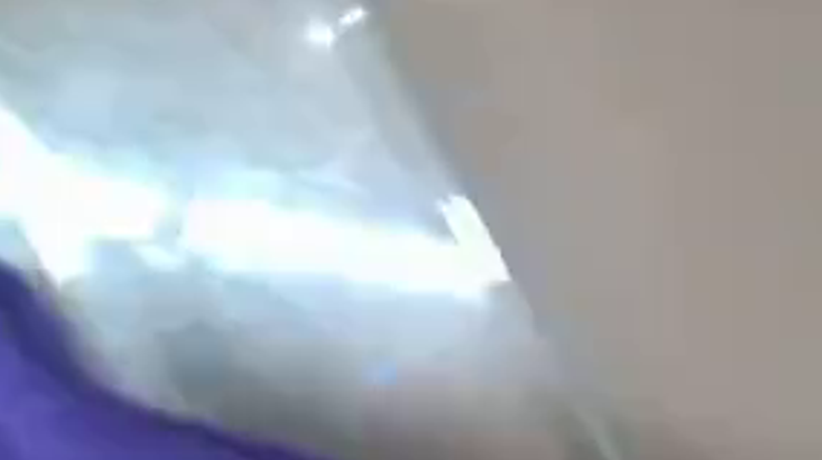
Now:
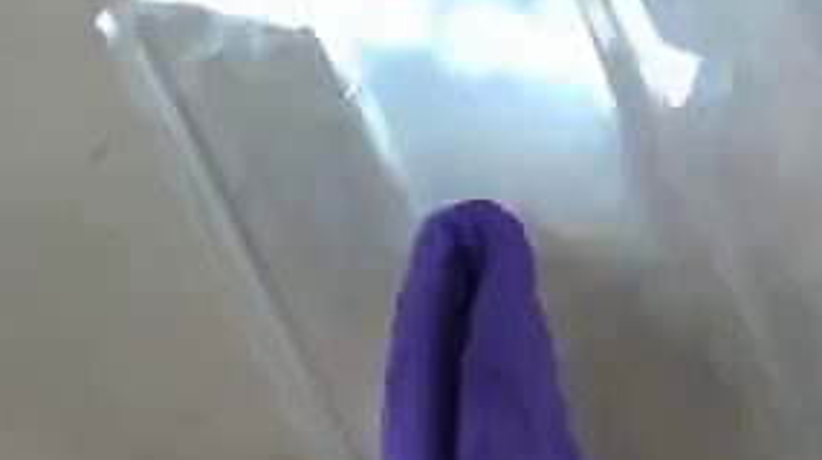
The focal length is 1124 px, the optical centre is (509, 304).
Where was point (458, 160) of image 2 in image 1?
hidden
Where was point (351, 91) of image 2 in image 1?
out of view
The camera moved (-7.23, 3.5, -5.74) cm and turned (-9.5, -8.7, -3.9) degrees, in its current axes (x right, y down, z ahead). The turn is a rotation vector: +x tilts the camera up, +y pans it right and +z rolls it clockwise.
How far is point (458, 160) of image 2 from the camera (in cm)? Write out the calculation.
In image 1: hidden, so can't triangulate
Depth ≈ 42.9 cm
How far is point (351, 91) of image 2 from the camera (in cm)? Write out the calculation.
In image 1: out of view, so can't triangulate
Depth ≈ 42.9 cm
